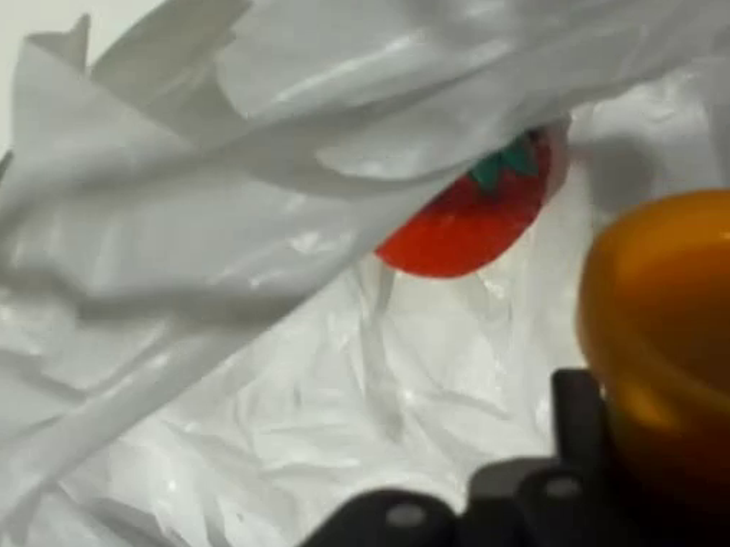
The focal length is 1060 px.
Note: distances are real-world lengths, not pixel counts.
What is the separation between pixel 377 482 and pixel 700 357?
0.537 ft

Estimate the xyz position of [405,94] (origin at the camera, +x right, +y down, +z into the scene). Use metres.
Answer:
(0.006, -0.027, 0.158)

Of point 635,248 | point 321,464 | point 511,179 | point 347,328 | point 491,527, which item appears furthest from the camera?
point 321,464

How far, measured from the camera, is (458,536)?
12.1 centimetres

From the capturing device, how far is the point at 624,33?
0.154 meters

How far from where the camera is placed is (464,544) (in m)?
0.121

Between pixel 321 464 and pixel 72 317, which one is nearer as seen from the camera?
pixel 72 317

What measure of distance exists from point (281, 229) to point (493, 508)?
5.3 centimetres

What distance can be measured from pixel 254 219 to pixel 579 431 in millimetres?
56

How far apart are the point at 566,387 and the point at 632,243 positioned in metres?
0.023

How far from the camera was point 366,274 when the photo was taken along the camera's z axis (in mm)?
261

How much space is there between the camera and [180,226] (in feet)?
0.525

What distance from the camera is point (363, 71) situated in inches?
6.20

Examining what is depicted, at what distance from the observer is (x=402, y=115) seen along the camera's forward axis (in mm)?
158

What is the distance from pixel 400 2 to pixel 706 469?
0.267 feet

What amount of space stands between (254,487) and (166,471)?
0.025 m

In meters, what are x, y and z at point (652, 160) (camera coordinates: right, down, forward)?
(0.065, -0.026, 0.233)

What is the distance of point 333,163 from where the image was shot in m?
0.156

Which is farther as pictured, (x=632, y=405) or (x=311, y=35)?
(x=311, y=35)

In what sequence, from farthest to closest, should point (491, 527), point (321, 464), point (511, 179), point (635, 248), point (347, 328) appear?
point (321, 464), point (347, 328), point (511, 179), point (635, 248), point (491, 527)

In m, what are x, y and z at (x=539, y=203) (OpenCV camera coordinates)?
(0.036, -0.015, 0.217)

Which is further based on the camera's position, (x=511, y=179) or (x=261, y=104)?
(x=511, y=179)

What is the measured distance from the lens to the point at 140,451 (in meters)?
0.308
